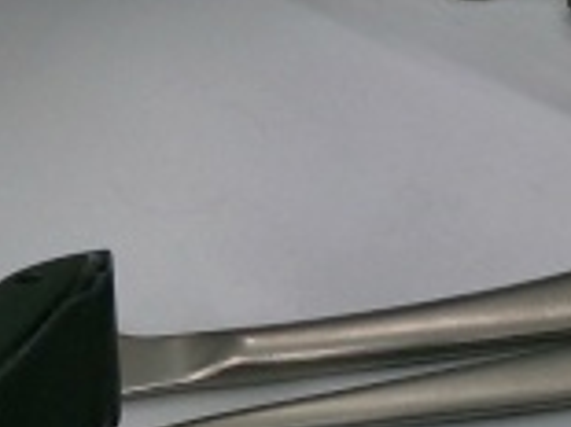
the spot at pixel (466, 414) z distance from camera (millimeters) = 140
the spot at pixel (86, 369) camera distance (millimeters) = 86
the spot at pixel (248, 149) camera distance (millimeters) = 199
the spot at pixel (263, 171) / the spot at pixel (281, 233) distance (millimeters) = 21
depth of the spot at pixel (281, 233) (millimeters) = 179
the spot at pixel (462, 160) observed depth (millimeters) = 185
